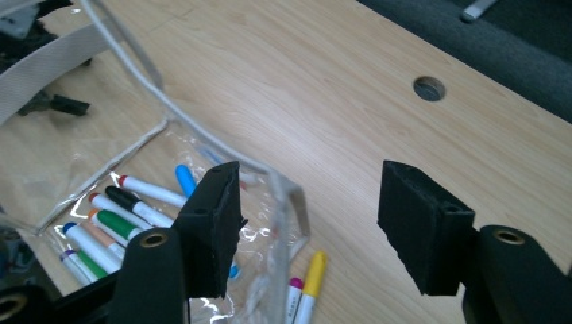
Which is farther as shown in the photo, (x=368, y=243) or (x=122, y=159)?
(x=122, y=159)

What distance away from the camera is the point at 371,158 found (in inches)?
15.04

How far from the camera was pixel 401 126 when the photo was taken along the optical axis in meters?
0.41

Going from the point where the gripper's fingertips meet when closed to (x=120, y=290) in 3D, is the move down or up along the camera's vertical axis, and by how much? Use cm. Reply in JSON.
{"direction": "down", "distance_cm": 1.7}

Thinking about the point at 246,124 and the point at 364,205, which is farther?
the point at 246,124

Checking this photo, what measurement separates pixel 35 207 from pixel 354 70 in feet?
1.49

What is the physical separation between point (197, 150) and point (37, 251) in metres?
0.20

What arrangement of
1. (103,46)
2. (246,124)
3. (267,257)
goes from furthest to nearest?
1. (246,124)
2. (267,257)
3. (103,46)

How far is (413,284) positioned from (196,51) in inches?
17.18

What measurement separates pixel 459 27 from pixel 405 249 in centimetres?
173.1

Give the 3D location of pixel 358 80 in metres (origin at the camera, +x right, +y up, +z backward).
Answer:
(0.109, 0.123, -0.441)

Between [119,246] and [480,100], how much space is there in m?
0.52

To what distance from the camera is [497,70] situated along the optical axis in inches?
51.77

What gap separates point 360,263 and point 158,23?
48.0 cm

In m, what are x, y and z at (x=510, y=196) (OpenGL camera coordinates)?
(0.281, -0.043, -0.364)

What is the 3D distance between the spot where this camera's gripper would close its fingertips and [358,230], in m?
0.25

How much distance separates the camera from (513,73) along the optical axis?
130.8cm

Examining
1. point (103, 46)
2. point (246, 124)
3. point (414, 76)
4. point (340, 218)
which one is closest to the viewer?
point (103, 46)

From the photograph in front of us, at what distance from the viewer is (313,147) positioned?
1.268 feet

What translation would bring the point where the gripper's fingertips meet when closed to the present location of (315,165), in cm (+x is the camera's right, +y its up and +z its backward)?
(2.9, 0.2, -26.3)

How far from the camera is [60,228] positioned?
1.082 feet

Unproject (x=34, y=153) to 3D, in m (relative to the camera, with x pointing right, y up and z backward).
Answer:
(-0.321, 0.011, -0.372)

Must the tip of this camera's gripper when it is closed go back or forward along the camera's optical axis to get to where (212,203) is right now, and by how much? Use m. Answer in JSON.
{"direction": "back", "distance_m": 0.037}

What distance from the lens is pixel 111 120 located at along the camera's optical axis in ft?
1.31

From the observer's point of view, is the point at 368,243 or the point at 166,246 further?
the point at 368,243

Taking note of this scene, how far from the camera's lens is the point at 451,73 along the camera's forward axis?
17.81 inches

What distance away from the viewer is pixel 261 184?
361 mm
